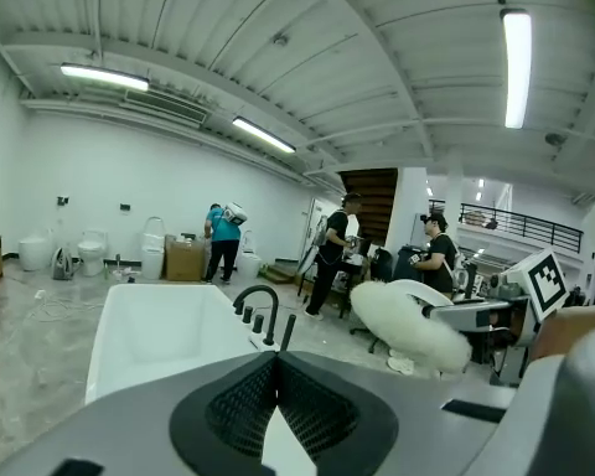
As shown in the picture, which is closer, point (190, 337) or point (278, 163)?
point (190, 337)

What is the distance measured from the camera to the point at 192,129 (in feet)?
8.64

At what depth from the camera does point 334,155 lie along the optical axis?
133.63 inches

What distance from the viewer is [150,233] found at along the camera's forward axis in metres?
2.49

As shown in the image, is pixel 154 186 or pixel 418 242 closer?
pixel 154 186

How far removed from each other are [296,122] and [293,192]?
2.20 metres

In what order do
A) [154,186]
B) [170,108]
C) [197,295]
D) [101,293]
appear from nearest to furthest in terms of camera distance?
1. [197,295]
2. [101,293]
3. [170,108]
4. [154,186]

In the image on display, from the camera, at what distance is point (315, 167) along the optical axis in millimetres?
4123

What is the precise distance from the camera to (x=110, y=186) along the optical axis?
2.13 meters

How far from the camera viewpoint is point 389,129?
2466 millimetres

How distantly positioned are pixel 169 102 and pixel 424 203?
5447 mm

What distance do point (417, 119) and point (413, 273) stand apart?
212.2 centimetres

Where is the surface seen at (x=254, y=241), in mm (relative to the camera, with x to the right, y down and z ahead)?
(-952, 60, 4119)

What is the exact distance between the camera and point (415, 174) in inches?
140.45

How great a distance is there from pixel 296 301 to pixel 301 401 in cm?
300.4

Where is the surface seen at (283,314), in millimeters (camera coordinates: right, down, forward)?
(-176, 1013, 2352)

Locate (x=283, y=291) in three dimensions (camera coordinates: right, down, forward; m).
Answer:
(-0.249, 0.978, 3.294)

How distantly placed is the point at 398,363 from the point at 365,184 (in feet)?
11.26

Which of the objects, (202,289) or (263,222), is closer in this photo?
(202,289)

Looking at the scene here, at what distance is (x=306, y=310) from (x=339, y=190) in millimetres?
3502

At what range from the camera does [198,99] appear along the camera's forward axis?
2.25 metres

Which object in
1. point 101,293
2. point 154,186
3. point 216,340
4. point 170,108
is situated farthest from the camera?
point 154,186

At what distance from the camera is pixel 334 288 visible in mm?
2996
